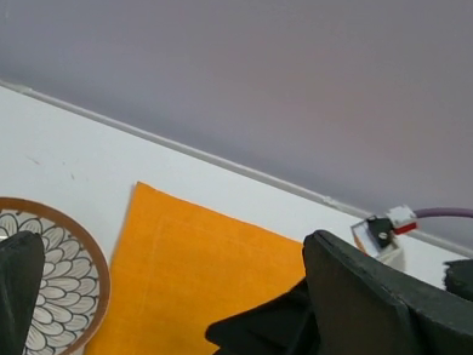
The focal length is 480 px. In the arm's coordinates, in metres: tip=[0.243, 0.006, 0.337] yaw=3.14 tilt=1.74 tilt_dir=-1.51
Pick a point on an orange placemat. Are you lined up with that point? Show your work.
Orange placemat: at (191, 267)
Spot straight below the gripper: below the picture
Gap right in the picture ≈ 0.129 m
Gap up in the picture ≈ 0.280 m
Picture right, in the arm's axes = (cos(yaw), sin(yaw)) = (cos(3.14), sin(3.14)) = (-1.000, 0.002)
Picture up, in the arm's axes = (-sin(yaw), cos(yaw)) = (-0.002, -1.000)
Move = gap right × picture right + gap up × picture up = 0.129 × (-1.000, 0.002) + 0.280 × (-0.002, -1.000) = (-0.130, -0.280) m
Target = tip + move = (0.243, 0.006) + (-0.130, -0.280) = (0.113, -0.274) m
Distance to move = √((-0.130)² + (-0.280)²) = 0.309 m
Lined up (within 0.02 m)? 0.309 ≥ 0.02, so no
